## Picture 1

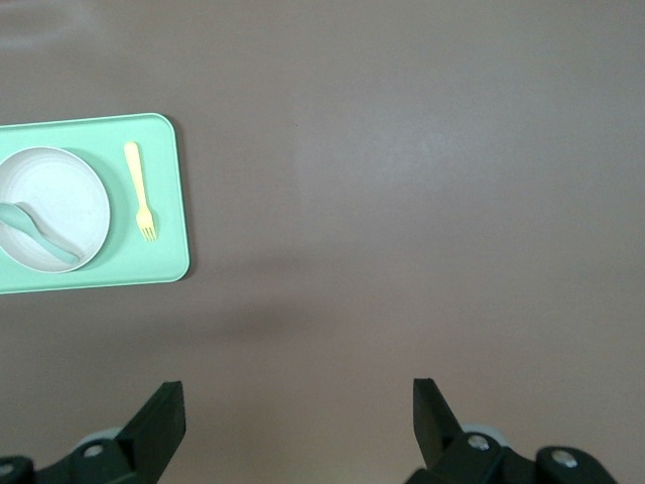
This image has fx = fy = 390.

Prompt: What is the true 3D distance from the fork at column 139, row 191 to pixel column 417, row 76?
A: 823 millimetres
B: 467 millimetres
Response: B: 467 millimetres

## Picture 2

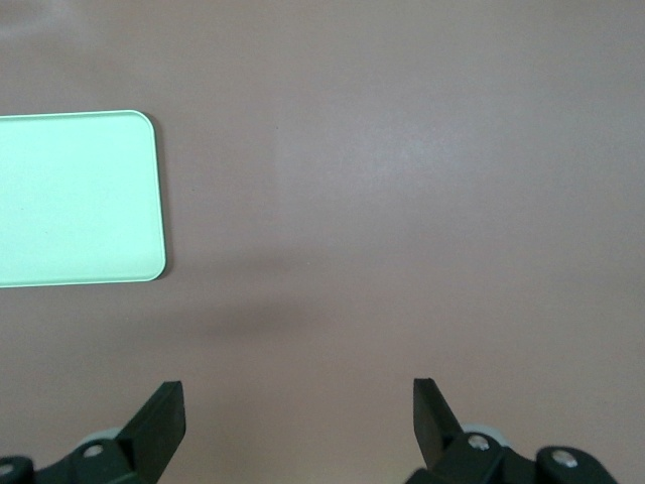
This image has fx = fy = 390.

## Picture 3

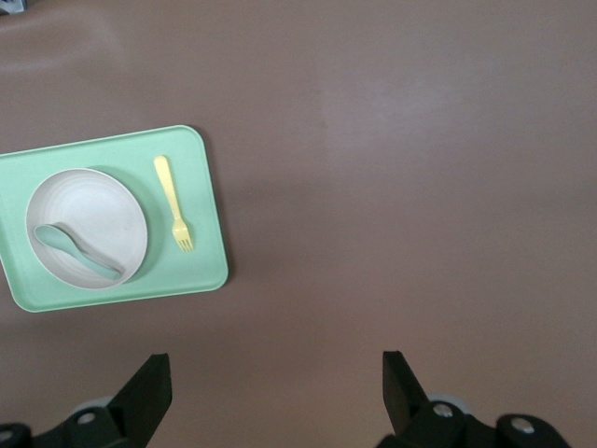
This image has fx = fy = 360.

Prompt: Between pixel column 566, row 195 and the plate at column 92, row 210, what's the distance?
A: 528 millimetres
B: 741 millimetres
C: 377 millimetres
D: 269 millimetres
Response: B: 741 millimetres

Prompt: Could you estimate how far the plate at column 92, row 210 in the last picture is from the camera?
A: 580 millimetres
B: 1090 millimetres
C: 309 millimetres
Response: A: 580 millimetres

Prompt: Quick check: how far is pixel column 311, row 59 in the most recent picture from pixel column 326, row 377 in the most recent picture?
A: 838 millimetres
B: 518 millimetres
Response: B: 518 millimetres

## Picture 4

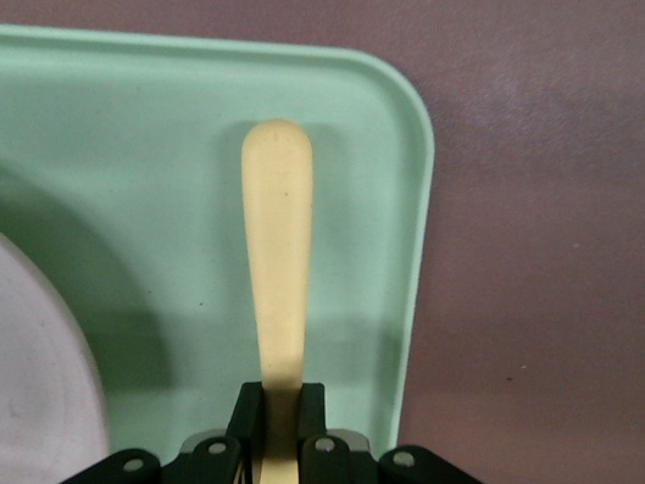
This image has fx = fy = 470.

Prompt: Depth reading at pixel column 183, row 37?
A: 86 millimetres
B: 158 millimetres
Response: B: 158 millimetres

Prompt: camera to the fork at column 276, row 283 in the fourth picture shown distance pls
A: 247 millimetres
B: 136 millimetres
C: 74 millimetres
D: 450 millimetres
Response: B: 136 millimetres

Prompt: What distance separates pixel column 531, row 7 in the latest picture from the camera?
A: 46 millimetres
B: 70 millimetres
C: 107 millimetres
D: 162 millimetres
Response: D: 162 millimetres

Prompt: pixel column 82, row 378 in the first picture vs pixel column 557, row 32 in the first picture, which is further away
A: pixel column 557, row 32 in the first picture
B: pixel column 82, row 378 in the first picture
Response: B: pixel column 82, row 378 in the first picture

